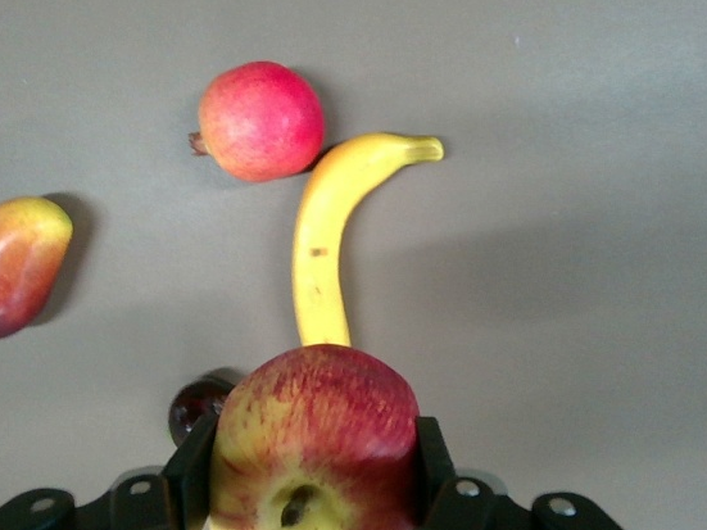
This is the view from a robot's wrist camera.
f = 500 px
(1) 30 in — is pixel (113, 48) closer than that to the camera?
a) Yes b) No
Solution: a
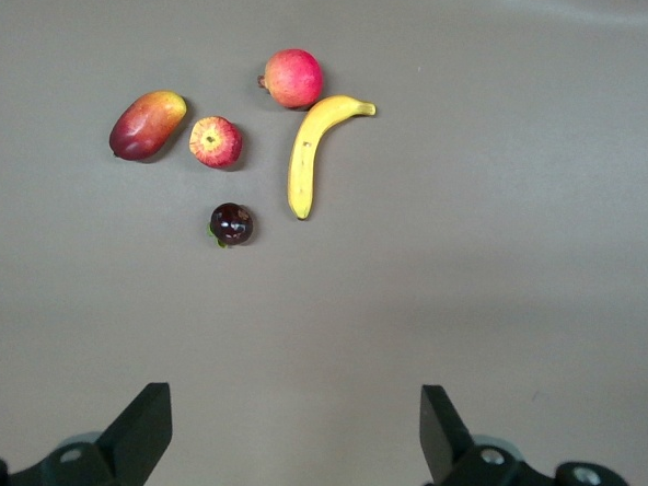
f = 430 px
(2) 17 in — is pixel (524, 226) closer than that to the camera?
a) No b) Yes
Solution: a
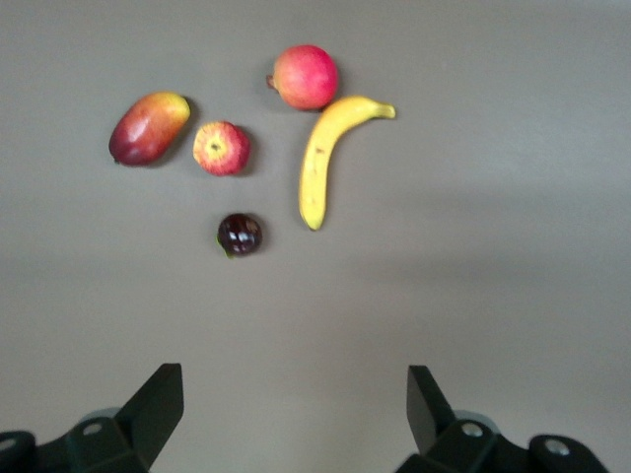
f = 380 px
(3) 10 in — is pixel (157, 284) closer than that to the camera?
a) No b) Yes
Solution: a
